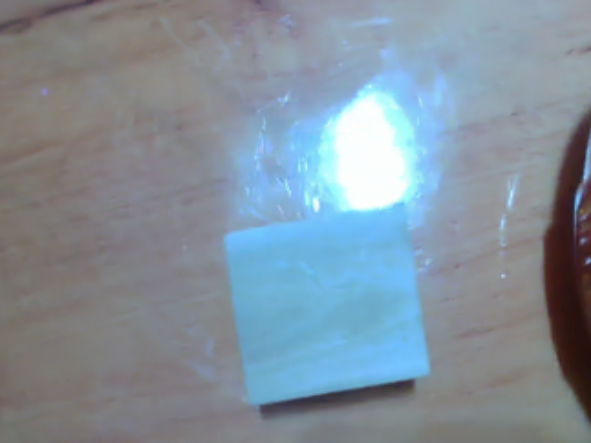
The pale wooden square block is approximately 6.0 cm in width.
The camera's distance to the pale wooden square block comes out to 26.8 cm.
